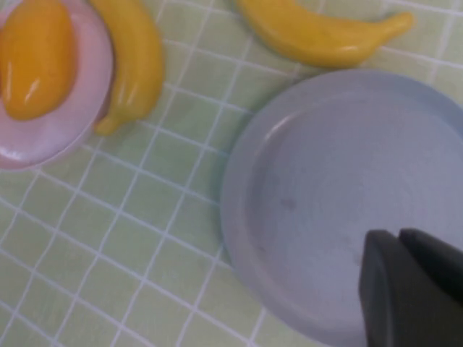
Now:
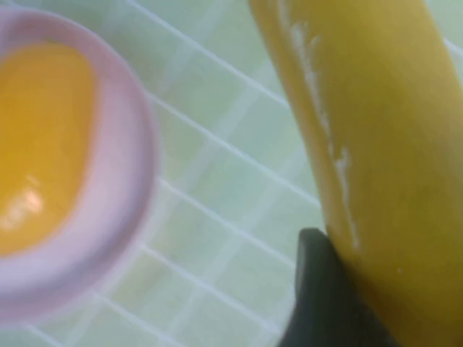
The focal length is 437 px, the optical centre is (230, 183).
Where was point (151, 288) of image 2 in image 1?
[126, 142]
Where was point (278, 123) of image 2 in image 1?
[201, 21]
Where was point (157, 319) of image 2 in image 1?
[131, 161]
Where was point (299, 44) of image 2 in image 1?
out of view
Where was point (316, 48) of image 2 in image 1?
out of view
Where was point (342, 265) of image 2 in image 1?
on the gripper
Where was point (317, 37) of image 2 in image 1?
out of view
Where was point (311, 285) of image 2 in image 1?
on the gripper
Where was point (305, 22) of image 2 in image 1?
out of view
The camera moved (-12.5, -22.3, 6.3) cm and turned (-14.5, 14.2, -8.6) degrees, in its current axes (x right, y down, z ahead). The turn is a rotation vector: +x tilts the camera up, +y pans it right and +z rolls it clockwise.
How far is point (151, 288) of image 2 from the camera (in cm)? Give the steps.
Same point in image 1: (126, 142)
Lens distortion: small
Without the rotation = (126, 142) rotated by (14.5, -14.2, 8.6) degrees = (8, -13)
Disparity in y = -13 - 288 = -301 px
Pixels from centre = -13 - 183 = -196 px
Depth = (focal length · move down - pixels from centre · move ahead) / disparity = (437 · (-22.3) - (-196) · 6.3) / (-301) = (-9745.1 - (-1234.8)) / (-301) = -8510.3 / (-301) = 28.3 cm
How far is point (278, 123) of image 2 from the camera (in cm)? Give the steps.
Same point in image 1: (201, 21)
Lens distortion: small
Without the rotation = (201, 21) rotated by (14.5, -14.2, 8.6) degrees = (115, -145)
Disparity in y = -145 - 123 = -268 px
Pixels from centre = -145 - 183 = -328 px
Depth = (focal length · move down - pixels from centre · move ahead) / disparity = (437 · (-22.3) - (-328) · 6.3) / (-268) = (-9745.1 - (-2066.4)) / (-268) = -7678.7 / (-268) = 28.7 cm
